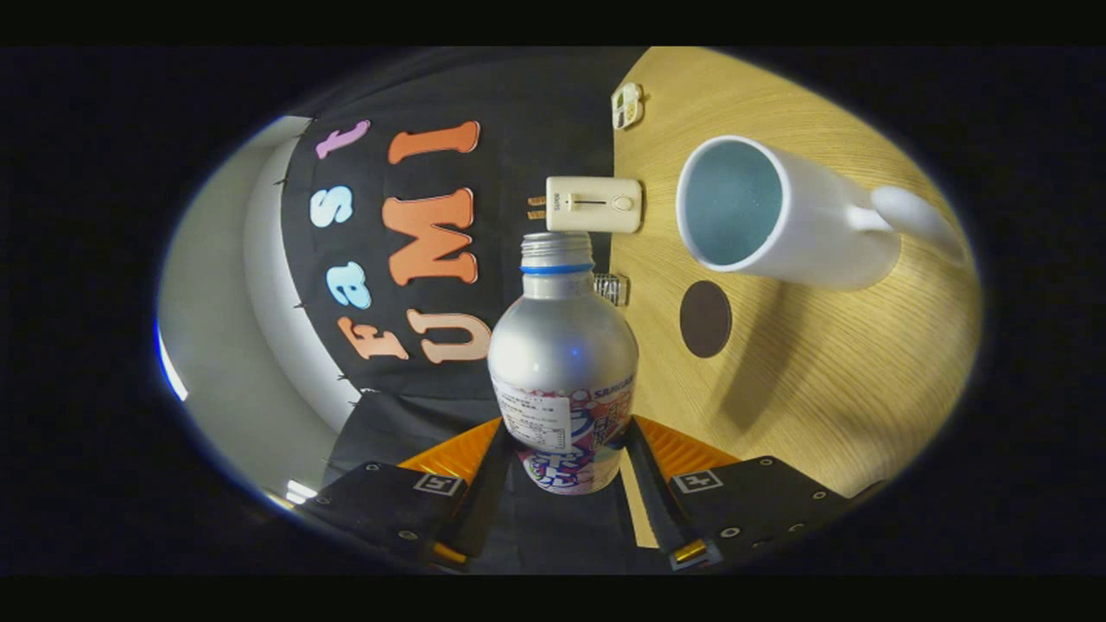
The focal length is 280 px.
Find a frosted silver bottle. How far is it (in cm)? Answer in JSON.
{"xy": [562, 348], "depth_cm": 9.6}
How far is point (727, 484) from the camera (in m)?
0.062
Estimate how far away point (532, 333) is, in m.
0.099
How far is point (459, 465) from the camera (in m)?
0.091
